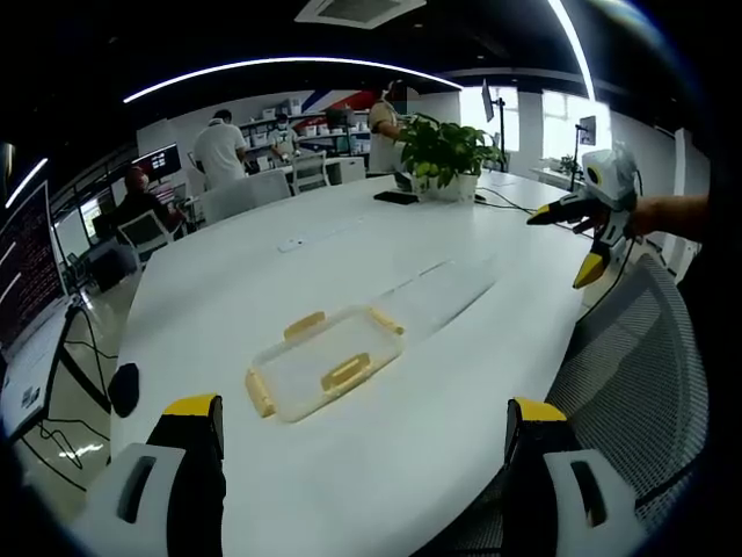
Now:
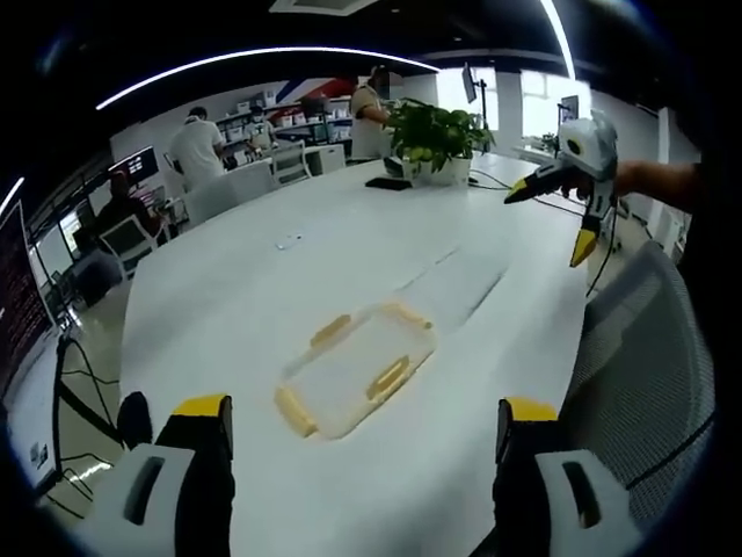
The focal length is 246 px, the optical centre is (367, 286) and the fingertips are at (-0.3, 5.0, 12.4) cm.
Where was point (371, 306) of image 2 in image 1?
[349, 308]
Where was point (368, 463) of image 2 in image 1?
[314, 449]
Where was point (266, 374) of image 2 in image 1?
[243, 359]
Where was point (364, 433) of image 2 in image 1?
[318, 420]
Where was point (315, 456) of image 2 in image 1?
[272, 436]
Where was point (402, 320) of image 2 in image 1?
[377, 324]
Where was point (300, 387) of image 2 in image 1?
[269, 373]
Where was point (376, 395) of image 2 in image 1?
[331, 387]
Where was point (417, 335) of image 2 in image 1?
[386, 338]
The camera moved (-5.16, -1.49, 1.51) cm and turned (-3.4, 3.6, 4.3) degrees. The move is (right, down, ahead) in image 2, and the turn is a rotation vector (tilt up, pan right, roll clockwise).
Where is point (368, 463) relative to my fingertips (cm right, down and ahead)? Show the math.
Same point in image 1: (314, 449)
Lens distortion: too large to triangulate
Depth by eye: about 18.3 cm
Right of the camera: about 0.0 cm
Down from the camera: about 16.2 cm
Offset = (right, down, depth) - fingertips = (0.0, 16.2, 18.3) - (-0.3, 5.0, 12.4) = (0.3, 11.2, 5.9) cm
If I closed now, would that point be between the fingertips? no
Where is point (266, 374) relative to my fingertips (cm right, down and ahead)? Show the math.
Same point in image 1: (243, 359)
Lens distortion: too large to triangulate
Depth by eye: about 27.2 cm
Right of the camera: about -12.6 cm
Down from the camera: about 10.8 cm
Offset = (right, down, depth) - fingertips = (-12.6, 10.8, 27.2) - (-0.3, 5.0, 12.4) = (-12.3, 5.8, 14.8) cm
If I closed now, would that point be between the fingertips? no
